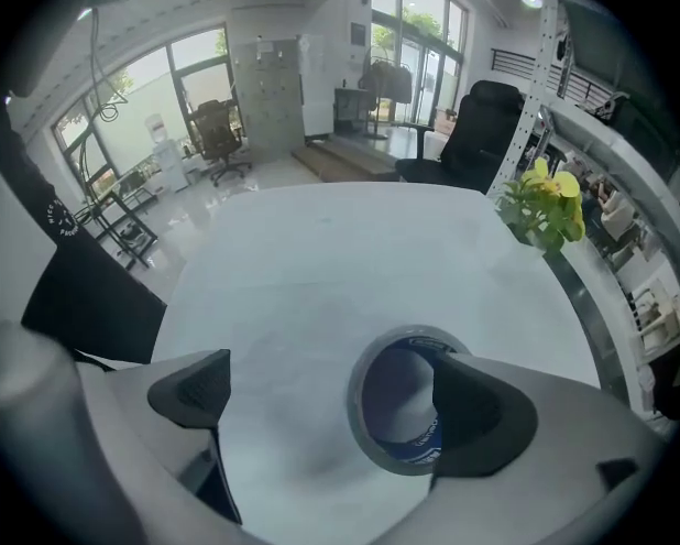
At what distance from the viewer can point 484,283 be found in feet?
0.60

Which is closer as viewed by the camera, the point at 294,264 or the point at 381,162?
the point at 294,264

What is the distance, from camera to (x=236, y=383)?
0.12 metres

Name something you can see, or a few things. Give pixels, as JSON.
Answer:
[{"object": "yellow flower sprig", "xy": [547, 208]}]

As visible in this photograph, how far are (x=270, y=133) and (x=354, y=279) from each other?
9.757 ft

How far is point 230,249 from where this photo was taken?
208 millimetres

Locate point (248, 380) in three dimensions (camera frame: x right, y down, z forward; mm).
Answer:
(-81, 97, 122)

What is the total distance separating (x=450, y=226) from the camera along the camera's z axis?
247mm

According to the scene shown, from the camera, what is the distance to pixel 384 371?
13.4cm

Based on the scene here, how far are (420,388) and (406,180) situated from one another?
1106mm

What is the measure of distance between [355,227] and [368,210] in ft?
0.16

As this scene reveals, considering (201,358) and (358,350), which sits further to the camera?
(358,350)

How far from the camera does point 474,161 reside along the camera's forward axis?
2.538 feet

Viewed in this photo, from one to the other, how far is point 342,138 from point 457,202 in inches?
107.36

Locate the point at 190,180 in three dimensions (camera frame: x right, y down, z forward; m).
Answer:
(-2.468, -1.548, 1.981)

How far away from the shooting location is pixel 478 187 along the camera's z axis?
735mm

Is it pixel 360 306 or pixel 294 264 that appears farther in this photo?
pixel 294 264

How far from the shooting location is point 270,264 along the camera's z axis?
0.19m
